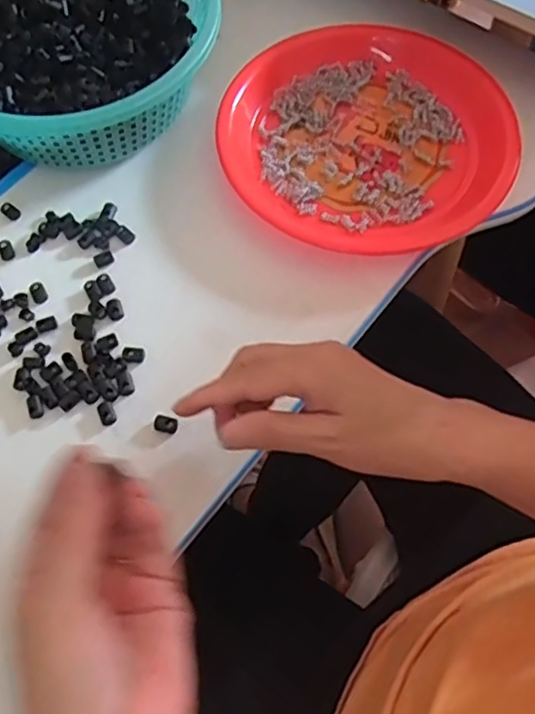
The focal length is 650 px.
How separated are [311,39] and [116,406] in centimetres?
36.3

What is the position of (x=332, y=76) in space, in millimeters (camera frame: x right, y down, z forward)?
(58, -247, 553)

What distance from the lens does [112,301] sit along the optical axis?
0.470 m

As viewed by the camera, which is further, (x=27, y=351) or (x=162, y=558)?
(x=27, y=351)

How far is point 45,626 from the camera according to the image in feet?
0.849

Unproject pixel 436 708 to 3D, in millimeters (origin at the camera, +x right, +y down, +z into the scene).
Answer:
(87, 183, 368)

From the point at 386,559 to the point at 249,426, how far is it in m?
0.306

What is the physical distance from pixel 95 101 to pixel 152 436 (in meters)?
0.262

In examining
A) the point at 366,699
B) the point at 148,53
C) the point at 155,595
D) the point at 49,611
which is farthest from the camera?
the point at 148,53

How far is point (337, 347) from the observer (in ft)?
1.161

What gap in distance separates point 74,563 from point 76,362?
20.7 cm

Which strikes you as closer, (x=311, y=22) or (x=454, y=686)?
(x=454, y=686)

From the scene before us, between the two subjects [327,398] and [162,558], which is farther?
[327,398]

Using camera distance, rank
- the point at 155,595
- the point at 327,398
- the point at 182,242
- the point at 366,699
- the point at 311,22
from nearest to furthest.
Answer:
the point at 155,595 → the point at 327,398 → the point at 366,699 → the point at 182,242 → the point at 311,22

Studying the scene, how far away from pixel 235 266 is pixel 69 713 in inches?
12.02

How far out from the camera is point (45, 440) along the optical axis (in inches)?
16.99

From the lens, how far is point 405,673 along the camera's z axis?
1.338ft

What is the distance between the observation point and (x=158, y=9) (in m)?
0.542

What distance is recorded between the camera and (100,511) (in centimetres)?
27.8

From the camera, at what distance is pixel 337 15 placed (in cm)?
61.7

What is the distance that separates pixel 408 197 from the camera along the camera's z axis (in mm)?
499

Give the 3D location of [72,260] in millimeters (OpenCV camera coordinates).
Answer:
(-151, -74, 486)

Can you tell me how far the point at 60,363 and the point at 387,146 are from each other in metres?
0.309
